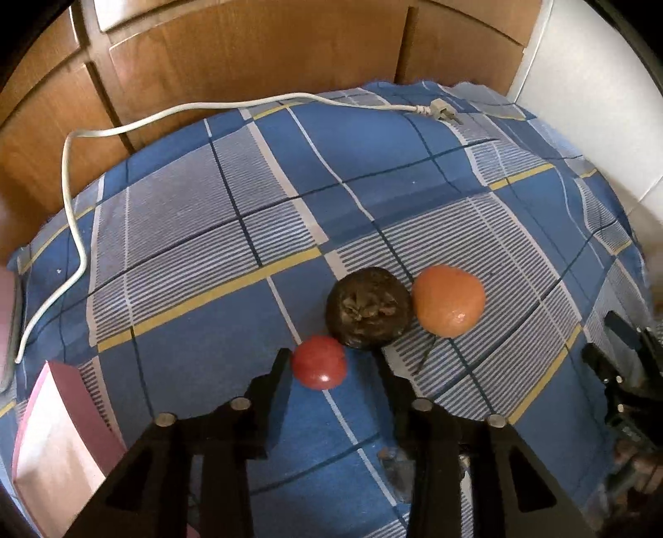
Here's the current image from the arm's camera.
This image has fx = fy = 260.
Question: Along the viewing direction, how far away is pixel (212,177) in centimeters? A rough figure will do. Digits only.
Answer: 18

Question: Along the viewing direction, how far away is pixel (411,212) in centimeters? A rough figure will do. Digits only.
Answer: 17

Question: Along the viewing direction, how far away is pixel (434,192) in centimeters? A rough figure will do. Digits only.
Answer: 19

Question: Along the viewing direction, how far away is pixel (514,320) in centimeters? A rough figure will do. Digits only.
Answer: 14

